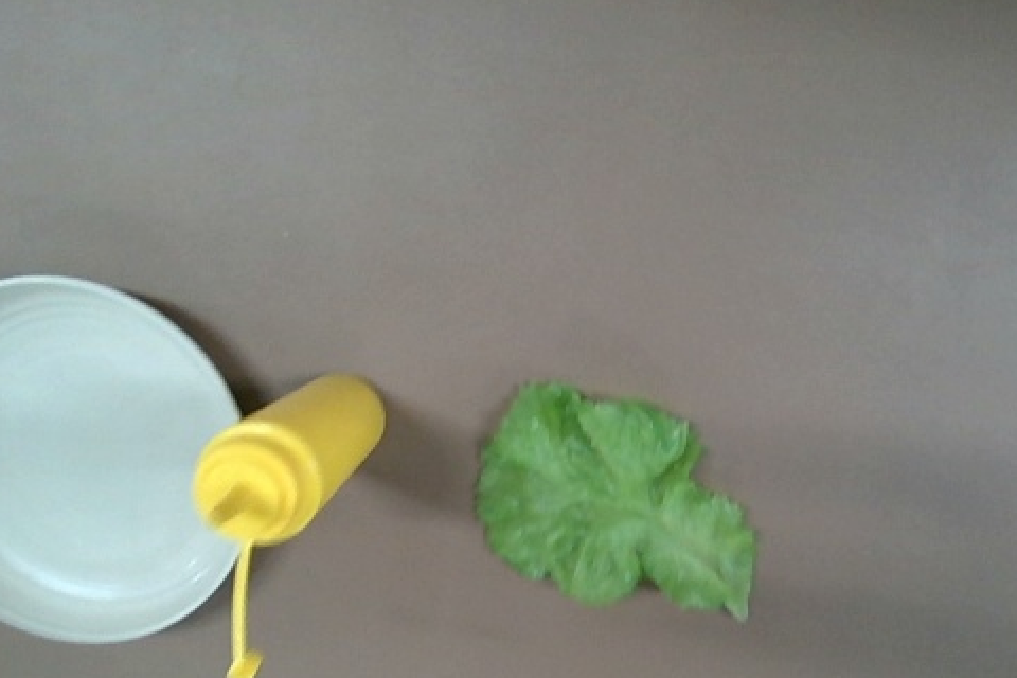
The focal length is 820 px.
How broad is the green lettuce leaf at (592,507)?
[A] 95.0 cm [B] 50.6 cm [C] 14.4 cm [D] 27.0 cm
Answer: C
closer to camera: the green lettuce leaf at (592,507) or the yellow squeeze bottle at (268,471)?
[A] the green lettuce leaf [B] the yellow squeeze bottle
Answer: B
